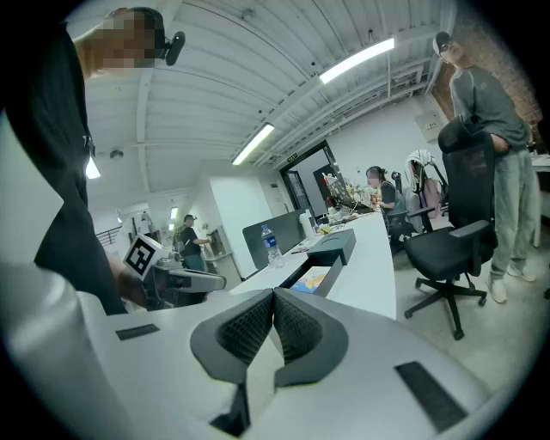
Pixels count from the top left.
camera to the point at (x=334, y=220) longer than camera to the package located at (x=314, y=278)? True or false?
true
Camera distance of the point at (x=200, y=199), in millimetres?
2977
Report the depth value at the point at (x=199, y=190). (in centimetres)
290.6
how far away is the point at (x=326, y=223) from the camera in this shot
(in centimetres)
124.1
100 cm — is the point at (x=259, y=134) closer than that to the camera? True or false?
false
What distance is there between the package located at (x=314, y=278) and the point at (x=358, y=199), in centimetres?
164.8
